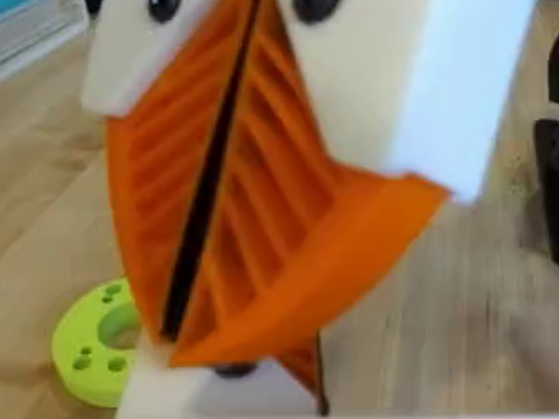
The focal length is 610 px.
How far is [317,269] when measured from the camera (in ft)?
0.388

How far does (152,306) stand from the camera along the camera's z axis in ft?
0.485

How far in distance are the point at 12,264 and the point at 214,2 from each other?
1.146 feet

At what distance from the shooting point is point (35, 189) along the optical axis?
1.673 ft

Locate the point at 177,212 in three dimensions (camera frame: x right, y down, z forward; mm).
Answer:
(-25, 1, 150)

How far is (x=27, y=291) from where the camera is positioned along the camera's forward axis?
413 mm

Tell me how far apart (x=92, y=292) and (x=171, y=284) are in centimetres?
25.3

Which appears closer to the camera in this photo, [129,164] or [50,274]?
[129,164]

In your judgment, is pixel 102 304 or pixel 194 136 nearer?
pixel 194 136

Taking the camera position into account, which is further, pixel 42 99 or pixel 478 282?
pixel 42 99

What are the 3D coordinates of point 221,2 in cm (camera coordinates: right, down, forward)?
(-1.4, -4.8, 14.3)

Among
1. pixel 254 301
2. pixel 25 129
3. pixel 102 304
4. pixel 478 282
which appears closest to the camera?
pixel 254 301

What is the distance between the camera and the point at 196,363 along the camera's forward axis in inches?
4.71

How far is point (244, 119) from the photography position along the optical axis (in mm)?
132

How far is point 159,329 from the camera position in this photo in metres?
0.143

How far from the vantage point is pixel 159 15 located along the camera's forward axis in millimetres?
150

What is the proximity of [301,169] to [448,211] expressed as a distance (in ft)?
1.195

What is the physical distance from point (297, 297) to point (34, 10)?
71.7 centimetres

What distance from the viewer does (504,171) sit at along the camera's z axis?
507 millimetres

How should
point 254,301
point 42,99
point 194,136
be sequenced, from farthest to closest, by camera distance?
1. point 42,99
2. point 194,136
3. point 254,301

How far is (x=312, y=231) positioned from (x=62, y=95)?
1.942ft

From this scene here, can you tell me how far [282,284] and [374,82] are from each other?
0.043m

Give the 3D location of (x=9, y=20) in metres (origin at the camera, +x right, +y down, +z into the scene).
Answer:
(-0.299, -0.210, 0.694)
